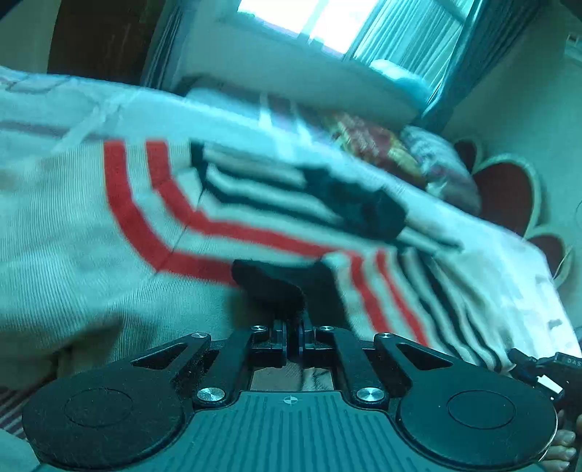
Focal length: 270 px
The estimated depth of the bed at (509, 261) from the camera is 50.1 centimetres.
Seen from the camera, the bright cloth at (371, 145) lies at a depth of 121.4 centimetres.
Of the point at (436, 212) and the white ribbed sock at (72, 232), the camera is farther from the point at (436, 212).
